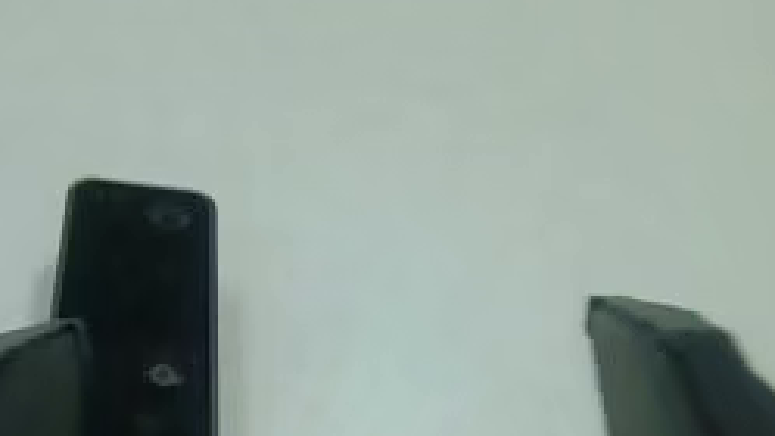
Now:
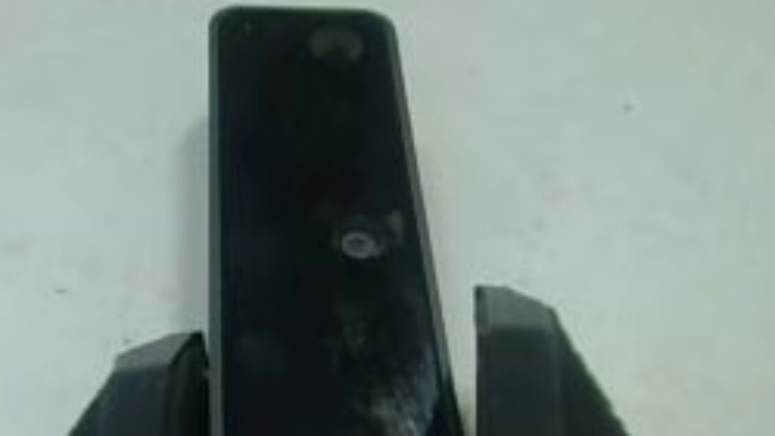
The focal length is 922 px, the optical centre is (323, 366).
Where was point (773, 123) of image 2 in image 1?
[509, 296]
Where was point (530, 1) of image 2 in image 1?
[334, 187]
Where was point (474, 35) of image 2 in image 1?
[288, 211]
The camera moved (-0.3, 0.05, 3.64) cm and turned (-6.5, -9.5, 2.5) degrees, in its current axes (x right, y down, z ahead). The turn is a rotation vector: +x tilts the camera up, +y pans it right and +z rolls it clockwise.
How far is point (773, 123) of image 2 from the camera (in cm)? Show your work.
Match in image 1: (509, 296)
Lens distortion: small
Without the rotation = (509, 296) rotated by (6.5, 9.5, -2.5) degrees = (674, 171)
Parallax in x = 674 - 773 = -99 px
Pixels from centre = 674 - 323 = 351 px
Depth = (focal length · move right - pixels from centre · move ahead) / parallax = (922 · (-0.3) - 351 · 3.64) / (-99) = (-276.6 - 1277.64) / (-99) = -1554.24 / (-99) = 15.7 cm
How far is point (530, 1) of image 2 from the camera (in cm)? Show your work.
Match in image 1: (334, 187)
Lens distortion: small
Without the rotation = (334, 187) rotated by (6.5, 9.5, -2.5) degrees = (481, 68)
Parallax in y = 68 - 1 = 67 px
Pixels from centre = 68 - 366 = -298 px
Depth = (focal length · move down - pixels from centre · move ahead) / parallax = (922 · 0.05 - (-298) · 3.64) / 67 = (46.1 - (-1084.72)) / 67 = 1130.82 / 67 = 16.9 cm
